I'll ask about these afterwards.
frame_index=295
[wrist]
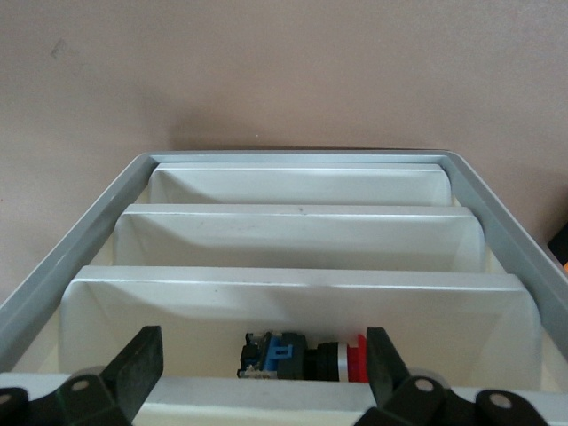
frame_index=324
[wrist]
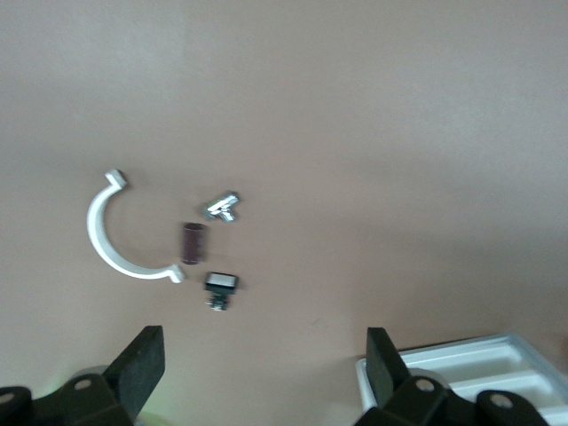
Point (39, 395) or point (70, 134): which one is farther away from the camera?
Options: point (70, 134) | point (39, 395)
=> point (39, 395)
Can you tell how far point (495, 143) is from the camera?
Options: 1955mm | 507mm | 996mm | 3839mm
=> 507mm
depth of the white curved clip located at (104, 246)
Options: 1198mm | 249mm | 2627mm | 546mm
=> 546mm
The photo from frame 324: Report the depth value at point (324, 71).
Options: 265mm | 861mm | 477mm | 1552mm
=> 477mm
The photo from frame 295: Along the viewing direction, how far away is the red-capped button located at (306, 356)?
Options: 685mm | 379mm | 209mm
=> 209mm
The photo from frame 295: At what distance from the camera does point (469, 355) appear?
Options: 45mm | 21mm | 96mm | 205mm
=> 205mm
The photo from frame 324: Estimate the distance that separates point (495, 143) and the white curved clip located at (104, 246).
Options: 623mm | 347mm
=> 623mm
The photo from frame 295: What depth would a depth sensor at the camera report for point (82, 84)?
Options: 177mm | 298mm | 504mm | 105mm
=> 298mm
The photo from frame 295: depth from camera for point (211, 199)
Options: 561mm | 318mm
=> 318mm
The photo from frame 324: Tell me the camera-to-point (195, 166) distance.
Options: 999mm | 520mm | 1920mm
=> 520mm
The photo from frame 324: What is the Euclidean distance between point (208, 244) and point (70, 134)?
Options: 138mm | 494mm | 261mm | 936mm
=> 261mm
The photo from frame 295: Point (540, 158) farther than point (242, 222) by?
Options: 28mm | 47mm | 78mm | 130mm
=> 47mm
